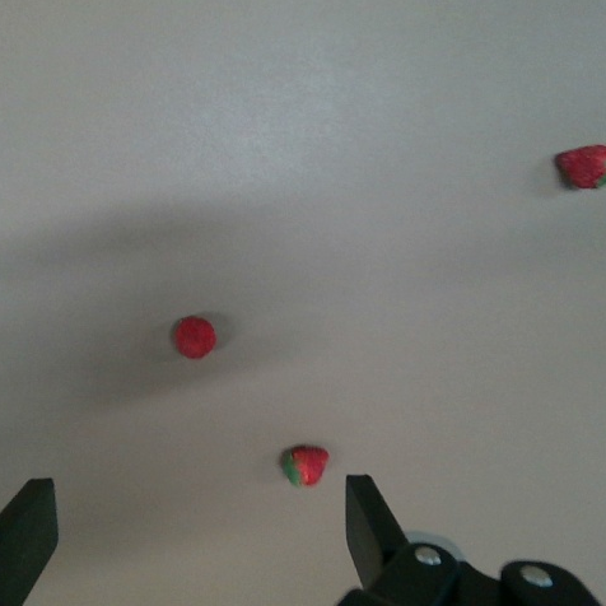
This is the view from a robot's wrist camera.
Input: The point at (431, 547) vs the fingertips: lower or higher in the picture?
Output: lower
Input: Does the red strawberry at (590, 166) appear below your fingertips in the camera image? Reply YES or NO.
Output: NO
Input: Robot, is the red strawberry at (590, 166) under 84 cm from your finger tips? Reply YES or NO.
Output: YES
